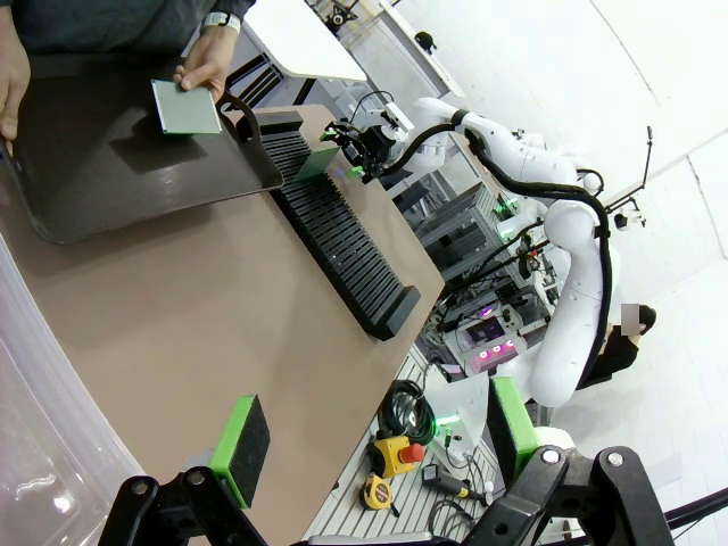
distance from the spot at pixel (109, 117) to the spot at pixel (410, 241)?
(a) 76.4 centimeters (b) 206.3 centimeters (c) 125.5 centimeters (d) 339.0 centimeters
a
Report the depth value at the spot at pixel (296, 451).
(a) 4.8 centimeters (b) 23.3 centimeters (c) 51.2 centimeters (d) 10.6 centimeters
c
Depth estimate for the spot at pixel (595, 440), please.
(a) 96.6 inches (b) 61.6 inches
a
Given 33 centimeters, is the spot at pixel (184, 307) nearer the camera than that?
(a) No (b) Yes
a
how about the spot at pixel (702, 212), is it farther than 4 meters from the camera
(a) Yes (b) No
b
